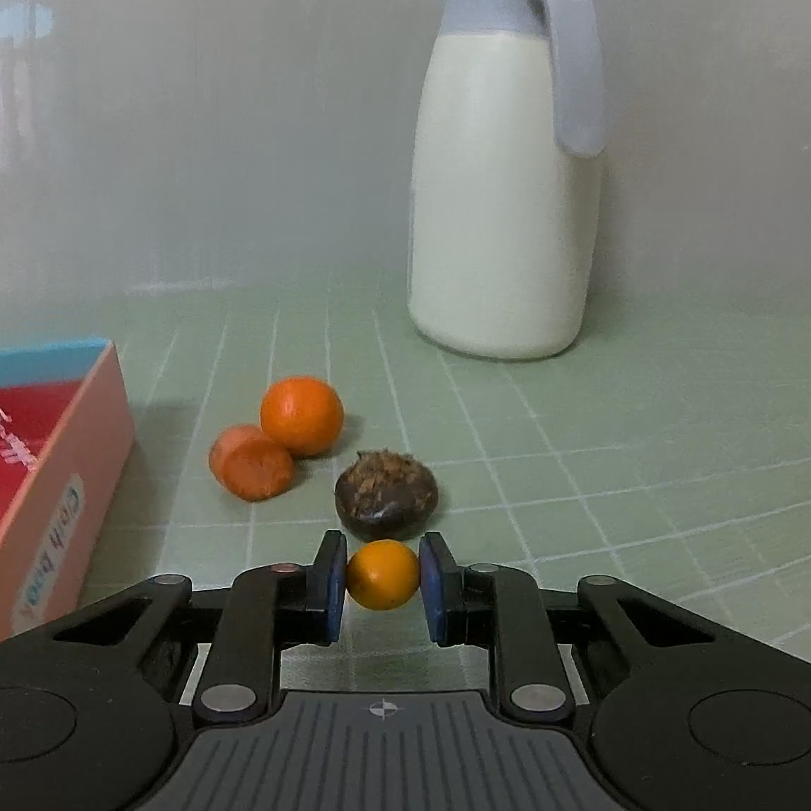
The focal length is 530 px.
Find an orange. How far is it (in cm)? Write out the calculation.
Location: (299, 412)
Opposite edges: (269, 387), (335, 439)
Apparent size = sqrt((335 - 269)^2 + (439 - 387)^2) = 84 px
True size: about 3.9 cm
Distance from the camera = focal length * true size / apparent size = 530 * 3.9 / 84 = 24.6 cm
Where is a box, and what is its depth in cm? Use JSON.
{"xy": [8, 448], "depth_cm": 24.6}
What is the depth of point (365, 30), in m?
0.327
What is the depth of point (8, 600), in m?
0.122
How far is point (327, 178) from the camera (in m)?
0.390
